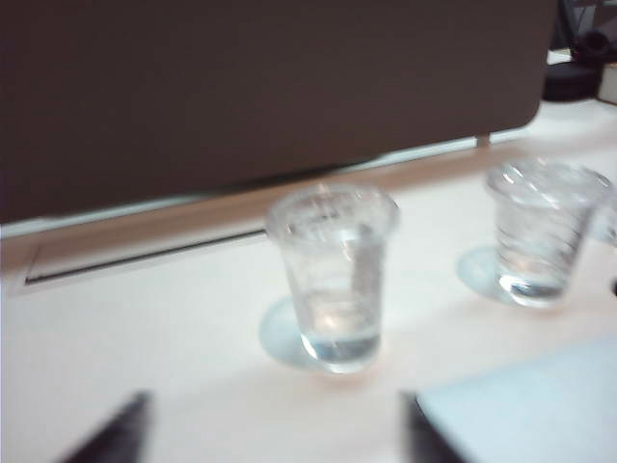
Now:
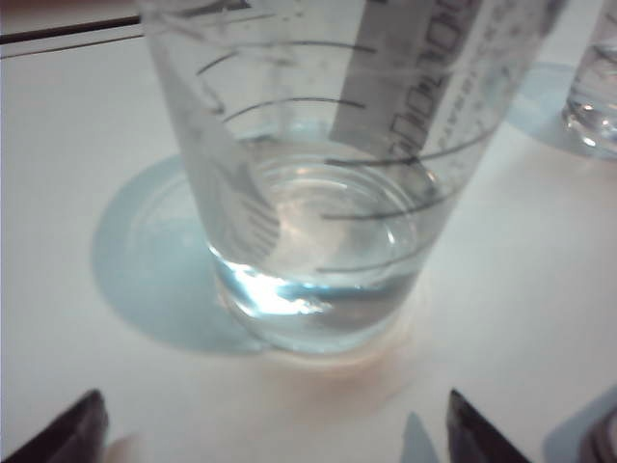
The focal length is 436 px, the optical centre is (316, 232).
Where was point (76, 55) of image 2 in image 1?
[255, 243]
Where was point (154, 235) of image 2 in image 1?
[281, 326]
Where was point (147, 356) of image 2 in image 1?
[274, 368]
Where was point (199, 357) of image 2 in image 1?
[292, 370]
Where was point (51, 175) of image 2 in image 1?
[243, 299]
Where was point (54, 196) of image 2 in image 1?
[244, 308]
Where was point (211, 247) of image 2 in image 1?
[303, 332]
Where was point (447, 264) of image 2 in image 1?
[406, 347]
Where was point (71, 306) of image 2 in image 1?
[249, 349]
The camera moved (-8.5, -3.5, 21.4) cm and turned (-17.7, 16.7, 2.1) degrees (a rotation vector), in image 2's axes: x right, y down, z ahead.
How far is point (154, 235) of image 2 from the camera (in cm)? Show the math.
Match in image 1: (281, 326)
Lens distortion: small
With the camera's turn undone = (281, 326) rotated by (17.7, -16.7, -2.1) degrees = (148, 194)
Shift in y = 194 - 235 = -41 px
Pixels from centre = 194 - 232 = -38 px
Depth = (focal length · move down - pixels from centre · move ahead) / shift = (436 · (-3.5) - (-38) · 21.4) / (-41) = (-1526 - (-813.2)) / (-41) = -712.8 / (-41) = 17.4 cm
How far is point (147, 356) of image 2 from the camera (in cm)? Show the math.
Match in image 1: (274, 368)
Lens distortion: small
With the camera's turn undone = (274, 368) rotated by (17.7, -16.7, -2.1) degrees = (145, 237)
Shift in y = 237 - 356 = -119 px
Pixels from centre = 237 - 232 = 5 px
Depth = (focal length · move down - pixels from centre · move ahead) / shift = (436 · (-3.5) - 5 · 21.4) / (-119) = (-1526 - 107) / (-119) = -1633 / (-119) = 13.7 cm
